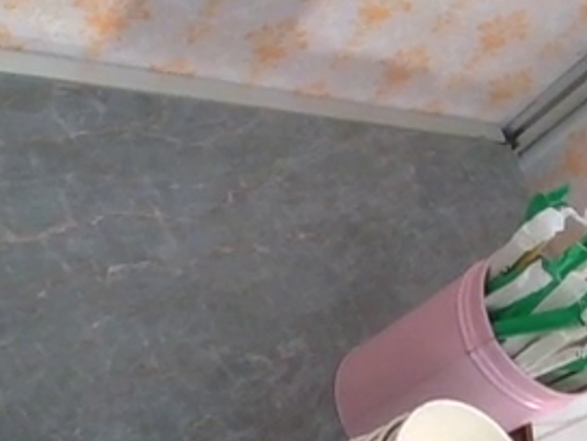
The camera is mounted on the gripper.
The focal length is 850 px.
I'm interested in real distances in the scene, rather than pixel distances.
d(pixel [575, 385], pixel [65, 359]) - 314 millimeters
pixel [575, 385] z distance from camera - 521 millimeters
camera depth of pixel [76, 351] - 516 millimeters
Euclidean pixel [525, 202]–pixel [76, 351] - 512 millimeters
